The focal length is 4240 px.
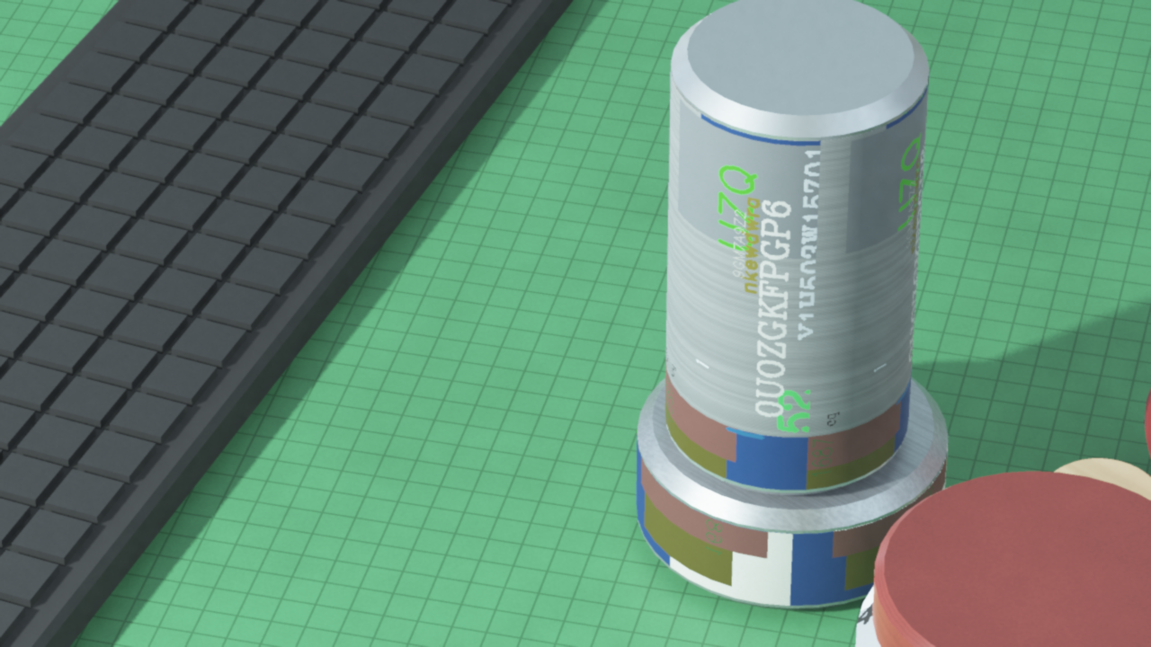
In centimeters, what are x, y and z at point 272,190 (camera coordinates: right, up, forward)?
(-9.1, 4.0, 127.9)

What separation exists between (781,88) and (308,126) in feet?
0.893

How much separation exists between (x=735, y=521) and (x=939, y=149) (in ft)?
0.772

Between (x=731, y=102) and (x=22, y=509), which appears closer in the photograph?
(x=731, y=102)

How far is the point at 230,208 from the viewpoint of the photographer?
127.2 centimetres

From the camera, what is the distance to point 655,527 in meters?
1.156

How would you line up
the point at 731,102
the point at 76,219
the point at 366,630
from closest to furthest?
the point at 731,102, the point at 366,630, the point at 76,219

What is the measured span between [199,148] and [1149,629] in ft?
1.551

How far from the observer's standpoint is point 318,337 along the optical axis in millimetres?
1248

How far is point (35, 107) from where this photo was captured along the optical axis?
1321 mm

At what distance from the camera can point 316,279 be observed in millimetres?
1248

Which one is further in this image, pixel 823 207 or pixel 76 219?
pixel 76 219

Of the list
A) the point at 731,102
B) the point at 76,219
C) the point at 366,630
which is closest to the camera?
the point at 731,102

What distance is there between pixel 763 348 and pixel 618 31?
0.302m

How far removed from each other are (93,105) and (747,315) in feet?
0.988

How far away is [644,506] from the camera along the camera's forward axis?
116.1cm

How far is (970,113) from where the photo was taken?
134.4 cm

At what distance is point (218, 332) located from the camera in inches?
48.10

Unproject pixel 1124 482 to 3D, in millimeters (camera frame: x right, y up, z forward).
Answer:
(150, -43, 1158)

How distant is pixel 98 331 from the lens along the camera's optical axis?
1.223 metres

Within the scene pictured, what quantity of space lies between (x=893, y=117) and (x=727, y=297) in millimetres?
67

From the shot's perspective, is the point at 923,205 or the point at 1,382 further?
the point at 923,205

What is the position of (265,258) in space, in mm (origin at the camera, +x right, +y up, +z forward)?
(-91, 19, 1251)
